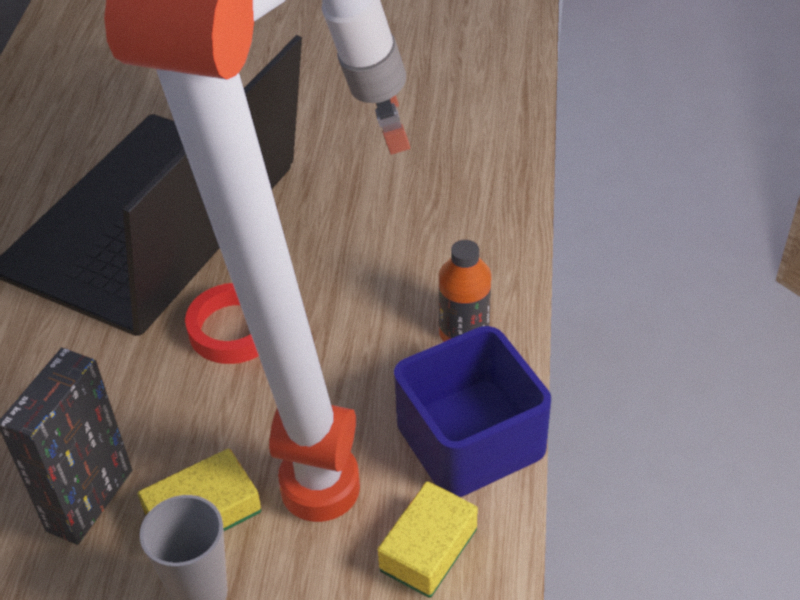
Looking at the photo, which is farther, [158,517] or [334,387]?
[334,387]

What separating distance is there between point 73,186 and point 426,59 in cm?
52.7

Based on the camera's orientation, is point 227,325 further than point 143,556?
Yes

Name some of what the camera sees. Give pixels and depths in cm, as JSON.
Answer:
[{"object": "box", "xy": [67, 445], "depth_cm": 111.0}, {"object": "cup", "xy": [184, 541], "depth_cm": 112.3}]

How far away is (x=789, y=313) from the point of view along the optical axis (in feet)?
8.527

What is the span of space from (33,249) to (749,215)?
1.857 m

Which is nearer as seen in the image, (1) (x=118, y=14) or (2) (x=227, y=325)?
(1) (x=118, y=14)

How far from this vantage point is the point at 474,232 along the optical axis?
1469 millimetres

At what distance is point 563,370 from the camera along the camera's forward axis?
250.9cm

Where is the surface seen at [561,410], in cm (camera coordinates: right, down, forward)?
(32.7, 22.4, 243.8)

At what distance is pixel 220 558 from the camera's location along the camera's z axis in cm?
107.6

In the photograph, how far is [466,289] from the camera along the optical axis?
1.273 meters

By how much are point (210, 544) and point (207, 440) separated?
0.544 feet

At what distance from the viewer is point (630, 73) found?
10.494 ft

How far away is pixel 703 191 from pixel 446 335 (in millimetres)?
1705

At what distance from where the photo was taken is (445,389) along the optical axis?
4.205ft

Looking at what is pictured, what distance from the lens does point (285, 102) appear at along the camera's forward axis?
1441mm

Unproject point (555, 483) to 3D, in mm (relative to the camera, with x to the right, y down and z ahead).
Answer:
(299, 353, 2318)
